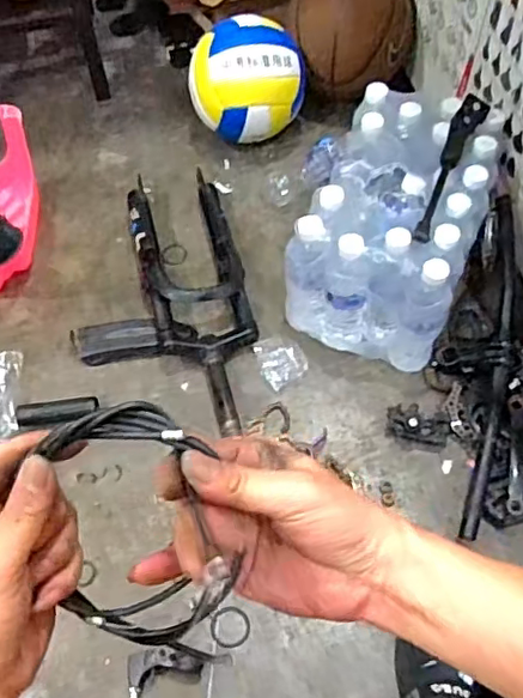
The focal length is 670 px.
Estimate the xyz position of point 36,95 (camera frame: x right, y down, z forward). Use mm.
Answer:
(-469, -526, 1421)

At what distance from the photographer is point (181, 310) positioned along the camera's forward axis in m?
1.15

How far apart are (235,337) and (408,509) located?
0.36 metres

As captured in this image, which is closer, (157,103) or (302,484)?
(302,484)

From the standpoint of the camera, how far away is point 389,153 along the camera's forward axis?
3.218 feet

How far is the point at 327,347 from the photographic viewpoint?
1.05 metres

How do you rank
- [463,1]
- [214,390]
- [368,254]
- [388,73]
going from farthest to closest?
[388,73] → [463,1] → [214,390] → [368,254]

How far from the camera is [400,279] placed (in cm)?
90.6

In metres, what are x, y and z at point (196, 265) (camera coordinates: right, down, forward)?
(-0.112, -0.143, 1.160)

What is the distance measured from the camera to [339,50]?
122.1cm

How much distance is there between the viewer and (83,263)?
1.18 metres

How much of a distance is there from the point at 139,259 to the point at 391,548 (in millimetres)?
872

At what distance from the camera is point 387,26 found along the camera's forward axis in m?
1.22

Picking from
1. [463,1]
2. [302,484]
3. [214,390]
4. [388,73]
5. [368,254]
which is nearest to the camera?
[302,484]

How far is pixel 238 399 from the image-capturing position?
101.0cm

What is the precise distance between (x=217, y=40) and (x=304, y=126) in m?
0.24

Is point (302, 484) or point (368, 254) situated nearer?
point (302, 484)

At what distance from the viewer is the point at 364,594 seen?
13.46 inches

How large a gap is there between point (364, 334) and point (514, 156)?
350 mm

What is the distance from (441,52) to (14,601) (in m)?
1.19

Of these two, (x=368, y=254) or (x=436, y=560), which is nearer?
(x=436, y=560)

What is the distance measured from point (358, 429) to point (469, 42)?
648 mm

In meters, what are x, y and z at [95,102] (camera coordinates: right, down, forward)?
(-0.340, -0.501, 1.393)
